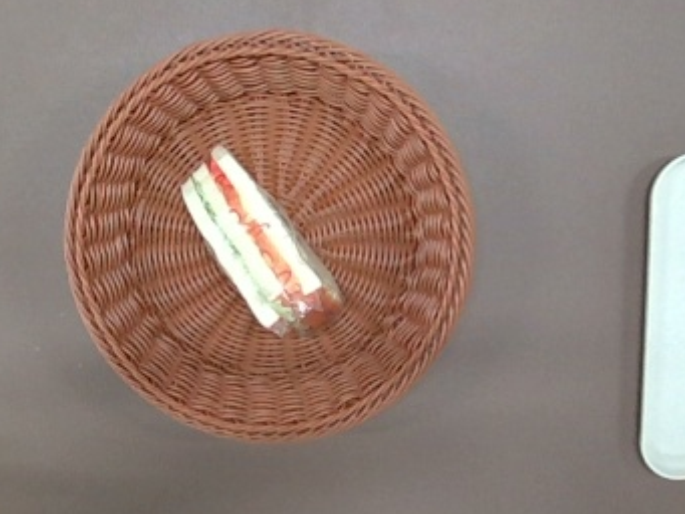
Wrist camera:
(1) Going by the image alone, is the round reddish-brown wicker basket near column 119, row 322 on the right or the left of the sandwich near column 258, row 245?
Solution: left
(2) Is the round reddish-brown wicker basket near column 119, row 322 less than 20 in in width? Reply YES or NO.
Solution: YES
